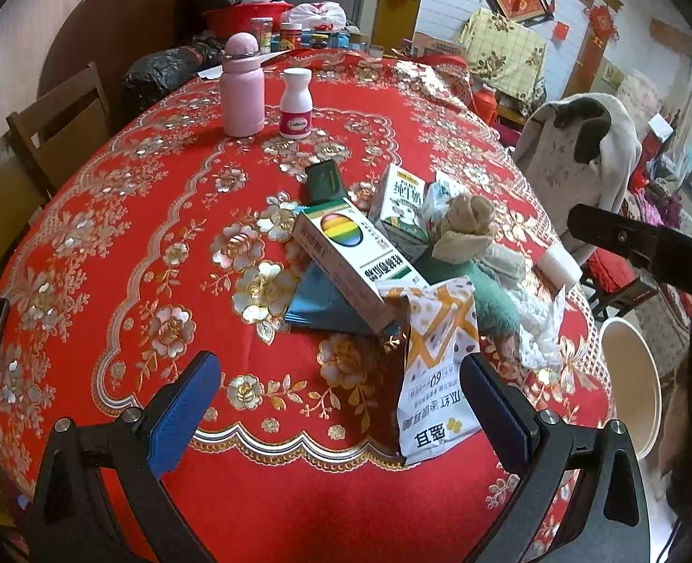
Q: Give the depth of the spot at pixel 116,264 relative to the camera. Roughly is fine.
A: 0.23m
Q: So how far away from us is the spot at pixel 132,180 in this picture? Roughly is fine.
A: 0.31m
Q: how far away is the spot at pixel 112,353 from the camera in this shot
Roughly is fine.
A: 0.18m
Q: How far is it from the spot at pixel 505,216 over to the spot at pixel 526,126? Roughly is fine.
A: 0.87m
Q: Need depth of the spot at pixel 526,126 from the camera. Roughly is fine.
A: 0.85m
